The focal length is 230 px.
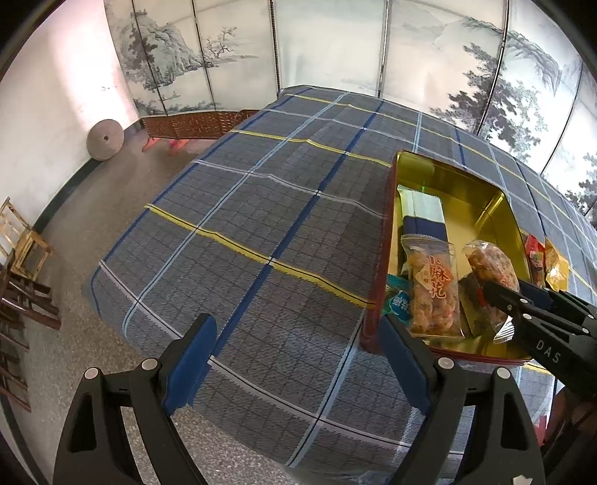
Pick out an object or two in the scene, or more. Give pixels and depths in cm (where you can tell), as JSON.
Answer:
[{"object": "folding screen", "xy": [335, 48]}, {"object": "tray", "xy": [388, 224], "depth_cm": 19.2}]

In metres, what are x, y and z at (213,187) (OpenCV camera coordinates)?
(-0.113, -0.089, 0.288)

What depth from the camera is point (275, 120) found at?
15.66 inches

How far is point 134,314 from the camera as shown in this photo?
0.620 feet

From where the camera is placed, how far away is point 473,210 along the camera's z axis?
0.256m

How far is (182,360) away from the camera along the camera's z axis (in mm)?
70

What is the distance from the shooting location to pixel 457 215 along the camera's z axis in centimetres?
25.1

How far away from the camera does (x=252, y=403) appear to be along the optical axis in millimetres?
148

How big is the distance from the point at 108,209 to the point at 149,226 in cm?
159.5

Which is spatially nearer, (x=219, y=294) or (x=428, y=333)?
(x=428, y=333)

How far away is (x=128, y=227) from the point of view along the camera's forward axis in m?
0.256

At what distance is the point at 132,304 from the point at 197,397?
122 millimetres

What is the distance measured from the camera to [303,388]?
155mm

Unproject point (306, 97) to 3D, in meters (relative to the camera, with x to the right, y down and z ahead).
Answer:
(0.022, -0.386, 0.474)

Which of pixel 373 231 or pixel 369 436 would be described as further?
pixel 373 231

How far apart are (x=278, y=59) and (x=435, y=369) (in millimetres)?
1227

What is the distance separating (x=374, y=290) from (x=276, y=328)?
0.285 feet
